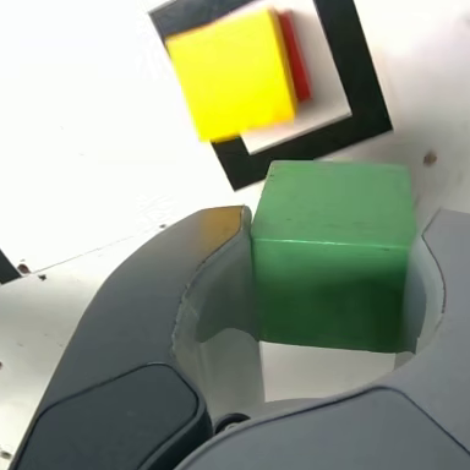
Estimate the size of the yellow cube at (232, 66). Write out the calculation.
Real size ≈ 4.0 cm
Edges: (219, 22), (250, 128)
Apparent size = sqrt((250 - 219)^2 + (128 - 22)^2) = 110 px
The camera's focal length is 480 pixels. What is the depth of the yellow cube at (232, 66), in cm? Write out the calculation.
Distance from the camera = focal length * real size / apparent size = 480 * 4.0 / 110 = 17.5 cm
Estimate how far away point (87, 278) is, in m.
0.333
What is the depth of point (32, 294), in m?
0.345
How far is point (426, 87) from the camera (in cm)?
24.9
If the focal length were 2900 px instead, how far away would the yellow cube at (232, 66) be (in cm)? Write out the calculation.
Distance from the camera = focal length * real size / apparent size = 2900 * 4.0 / 110 = 105.5 cm
